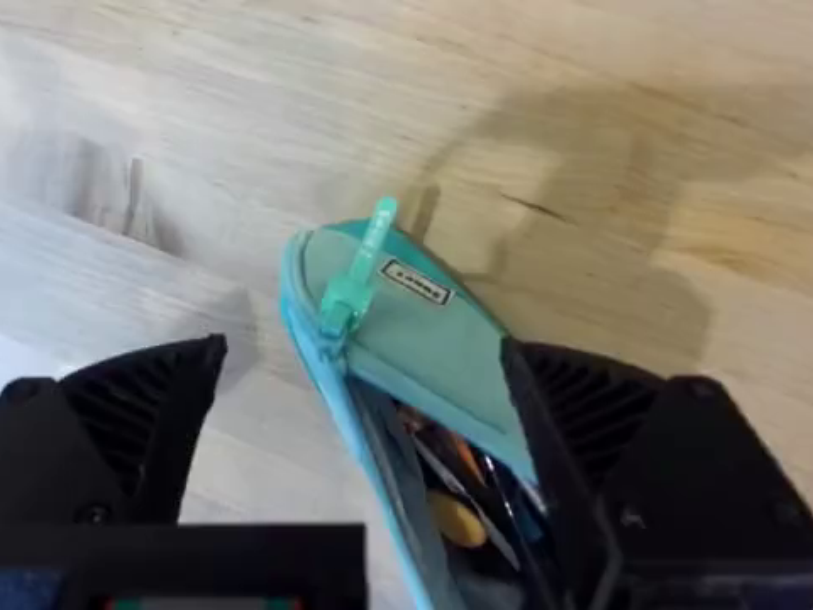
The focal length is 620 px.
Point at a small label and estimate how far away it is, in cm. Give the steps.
Position in the image: (400, 273)
Edge pixels: (385, 265), (448, 299)
Size in the image = sqrt((448 - 385)**2 + (299 - 265)**2) = 72 px
Physical size ~ 3.3 cm
Distance = focal length * physical size / size in the image = 620 * 3.3 / 72 = 28.4 cm
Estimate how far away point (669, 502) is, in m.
0.10
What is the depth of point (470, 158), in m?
0.31
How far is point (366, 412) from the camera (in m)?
0.24
